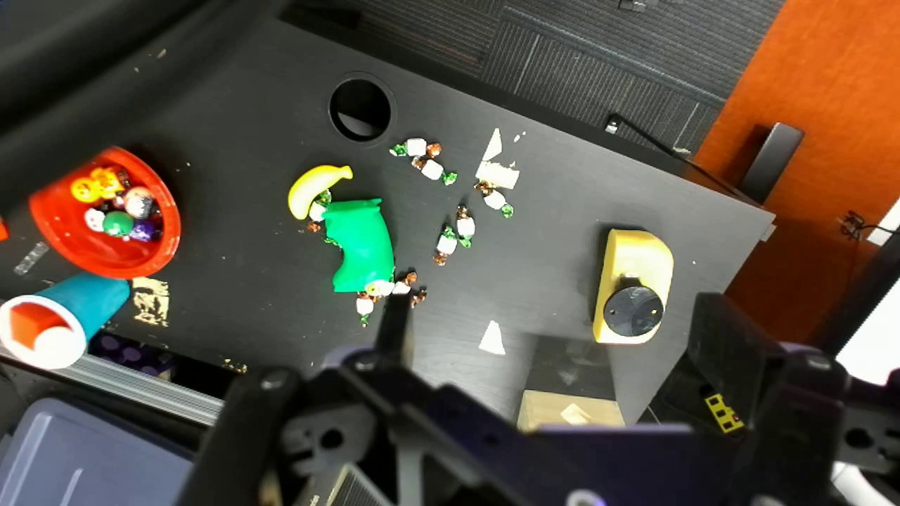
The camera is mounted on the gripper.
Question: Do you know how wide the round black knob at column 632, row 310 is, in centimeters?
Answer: 7.0 centimeters wide.

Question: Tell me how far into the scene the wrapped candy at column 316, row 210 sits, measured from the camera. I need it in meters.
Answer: Close to 0.653 meters.

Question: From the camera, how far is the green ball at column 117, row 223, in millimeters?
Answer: It's 616 millimeters away.

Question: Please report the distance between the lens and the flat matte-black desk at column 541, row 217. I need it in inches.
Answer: Somewhere near 26.2 inches.

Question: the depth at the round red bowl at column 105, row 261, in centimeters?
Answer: Depth: 65.4 centimeters.

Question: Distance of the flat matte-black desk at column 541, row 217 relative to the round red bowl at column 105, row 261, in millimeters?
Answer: My estimate is 557 millimeters.

